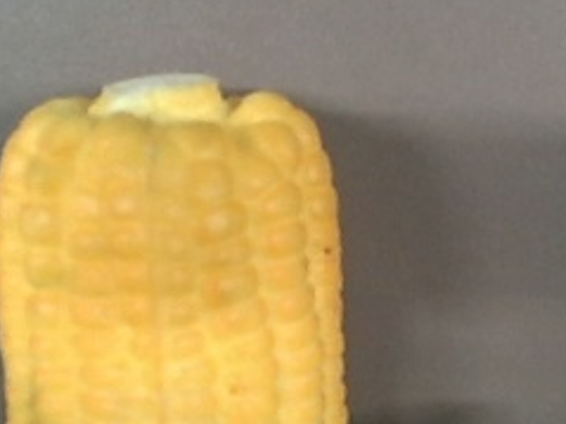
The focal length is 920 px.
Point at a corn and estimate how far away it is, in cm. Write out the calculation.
Location: (166, 249)
Endpoints: (7, 390), (343, 379)
Apparent size = sqrt((343 - 7)^2 + (390 - 379)^2) = 336 px
Physical size ≈ 4.9 cm
Distance from the camera = focal length * physical size / apparent size = 920 * 4.9 / 336 = 13.4 cm
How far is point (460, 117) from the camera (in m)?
0.16
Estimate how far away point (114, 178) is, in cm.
12.5
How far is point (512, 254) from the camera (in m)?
0.16
